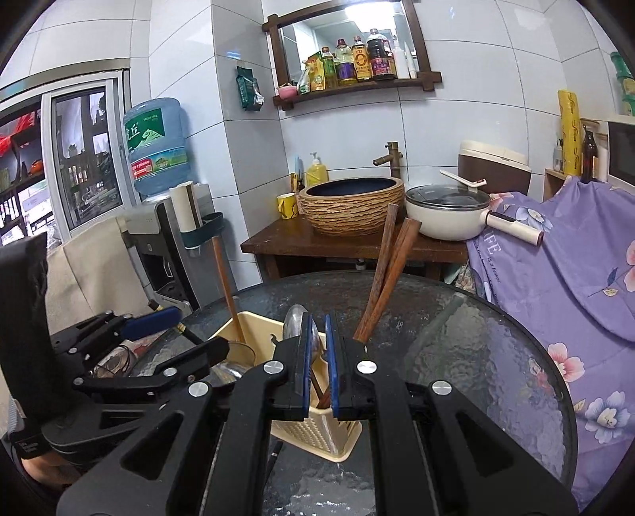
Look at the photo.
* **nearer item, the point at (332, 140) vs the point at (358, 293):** the point at (358, 293)
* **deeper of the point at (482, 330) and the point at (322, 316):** the point at (322, 316)
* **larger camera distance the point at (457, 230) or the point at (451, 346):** the point at (457, 230)
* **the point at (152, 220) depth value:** 72.6 cm
